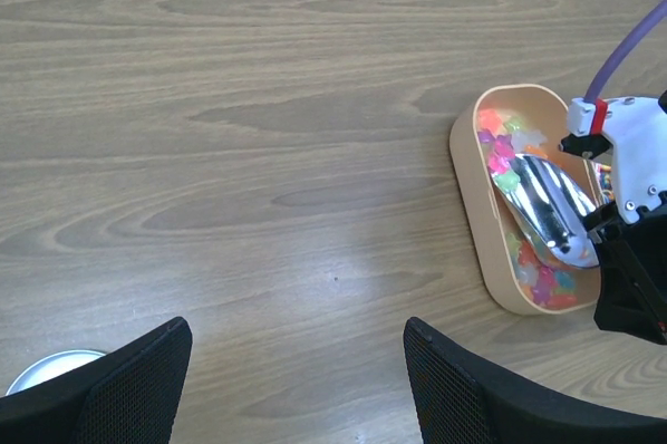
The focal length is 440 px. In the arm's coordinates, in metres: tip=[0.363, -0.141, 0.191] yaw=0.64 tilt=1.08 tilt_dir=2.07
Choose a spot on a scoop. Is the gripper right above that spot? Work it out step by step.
Scoop: at (549, 206)
Going straight down, the gripper lands at: (242, 343)
Gap right in the picture ≈ 0.235 m
Gap up in the picture ≈ 0.106 m
Picture right, in the arm's axes = (cos(yaw), sin(yaw)) = (cos(0.64), sin(0.64)) = (0.802, 0.597)
Picture up, in the arm's axes = (-sin(yaw), cos(yaw)) = (-0.597, 0.802)
Move = gap right × picture right + gap up × picture up = 0.235 × (0.802, 0.597) + 0.106 × (-0.597, 0.802) = (0.125, 0.225) m
Target = tip + move = (0.363, -0.141) + (0.125, 0.225) = (0.488, 0.084) m
Length of the move = √(0.125² + 0.225²) = 0.257 m
Lined up (within 0.02 m)? 0.257 ≥ 0.02, so no
